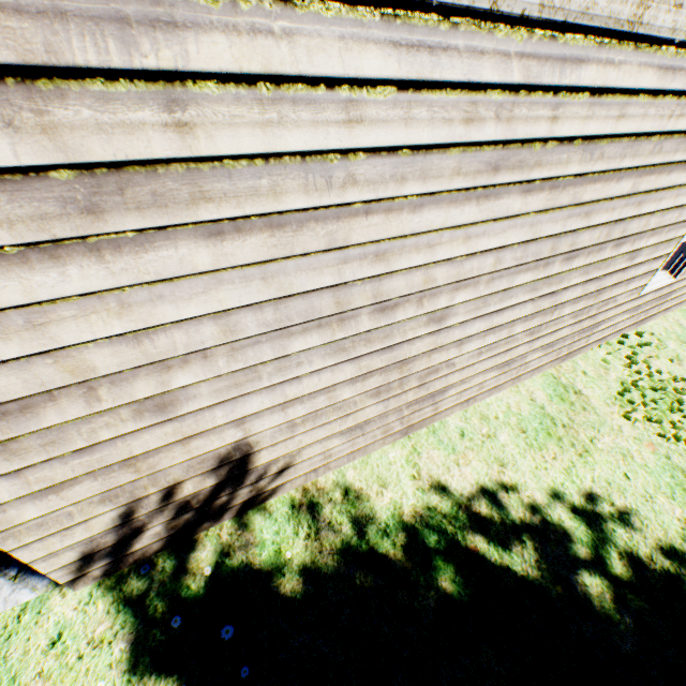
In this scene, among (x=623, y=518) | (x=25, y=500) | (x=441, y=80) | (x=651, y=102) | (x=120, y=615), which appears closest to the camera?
(x=441, y=80)

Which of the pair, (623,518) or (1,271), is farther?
(623,518)

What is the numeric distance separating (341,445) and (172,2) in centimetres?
312

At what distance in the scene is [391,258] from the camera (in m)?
2.12

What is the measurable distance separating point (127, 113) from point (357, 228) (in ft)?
3.55

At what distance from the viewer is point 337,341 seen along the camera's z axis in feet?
7.73

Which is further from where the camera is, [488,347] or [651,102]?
[488,347]

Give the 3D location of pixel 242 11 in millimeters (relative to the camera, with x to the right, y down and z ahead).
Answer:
(-325, -1077, 1113)

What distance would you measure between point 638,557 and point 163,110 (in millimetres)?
4835

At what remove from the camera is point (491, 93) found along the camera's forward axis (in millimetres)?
1739

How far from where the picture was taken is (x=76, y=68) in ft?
3.34

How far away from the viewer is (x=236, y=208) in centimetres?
149

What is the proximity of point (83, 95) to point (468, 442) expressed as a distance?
4194 mm

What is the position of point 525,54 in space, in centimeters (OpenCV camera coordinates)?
(90, -143, 169)

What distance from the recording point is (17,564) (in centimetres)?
283

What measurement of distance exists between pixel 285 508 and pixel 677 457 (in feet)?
15.1

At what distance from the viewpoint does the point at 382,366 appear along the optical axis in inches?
111

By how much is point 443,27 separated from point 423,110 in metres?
0.29

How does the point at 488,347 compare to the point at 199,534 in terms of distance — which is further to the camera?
the point at 488,347

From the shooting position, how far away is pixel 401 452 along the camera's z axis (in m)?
3.85

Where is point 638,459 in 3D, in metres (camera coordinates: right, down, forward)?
(3.45, 1.36, 4.00)

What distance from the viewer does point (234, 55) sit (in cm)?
117

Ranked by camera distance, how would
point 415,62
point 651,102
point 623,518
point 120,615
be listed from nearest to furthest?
point 415,62, point 651,102, point 120,615, point 623,518
